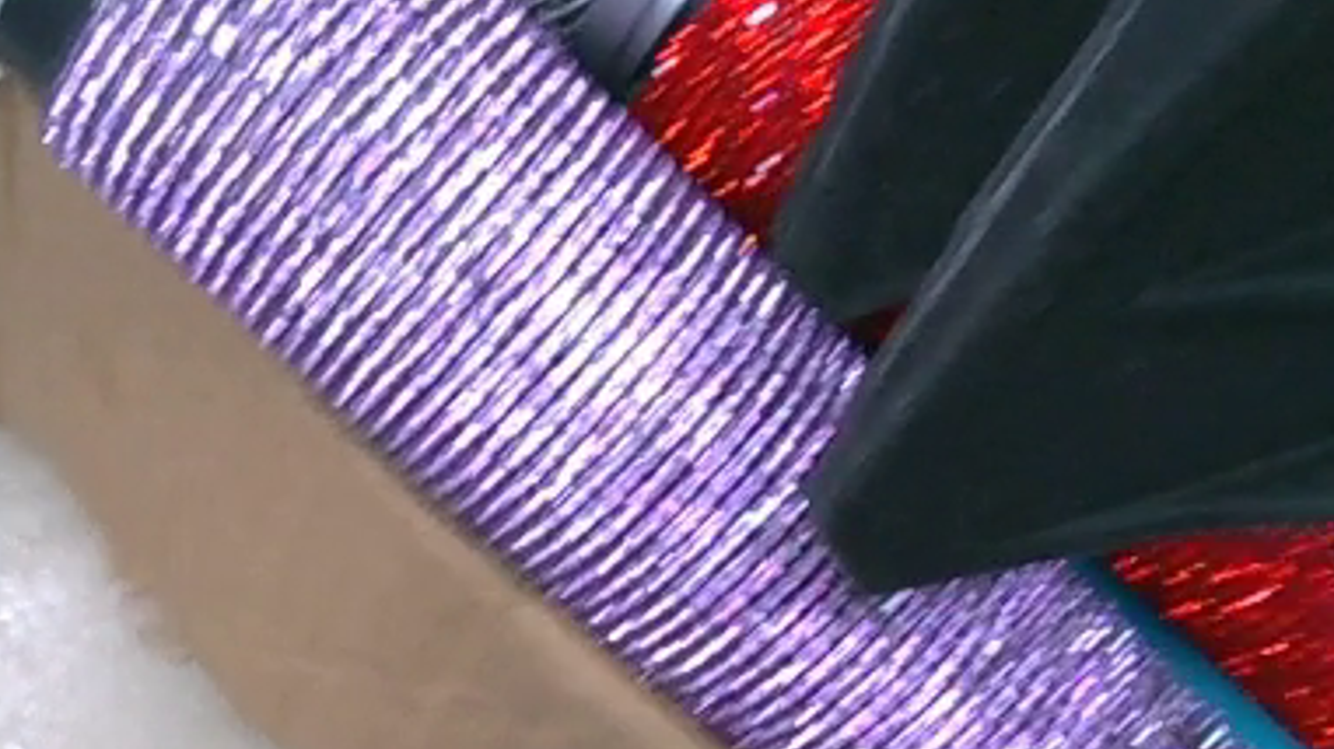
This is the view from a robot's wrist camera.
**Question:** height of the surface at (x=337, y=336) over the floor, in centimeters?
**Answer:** 15.2 cm

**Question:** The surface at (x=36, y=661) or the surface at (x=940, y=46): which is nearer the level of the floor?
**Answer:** The surface at (x=36, y=661)

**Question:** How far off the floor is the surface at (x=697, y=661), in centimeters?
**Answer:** 14.1 cm

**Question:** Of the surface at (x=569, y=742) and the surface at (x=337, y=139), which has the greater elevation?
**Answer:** The surface at (x=337, y=139)

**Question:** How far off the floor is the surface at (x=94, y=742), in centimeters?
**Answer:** 0.0 cm

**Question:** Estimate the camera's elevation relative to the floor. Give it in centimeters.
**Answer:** 28.9 cm

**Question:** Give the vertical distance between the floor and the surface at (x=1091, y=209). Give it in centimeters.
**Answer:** 19.6 cm

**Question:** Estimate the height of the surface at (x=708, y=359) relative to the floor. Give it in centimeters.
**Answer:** 15.2 cm

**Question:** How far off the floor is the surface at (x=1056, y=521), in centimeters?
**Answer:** 17.2 cm

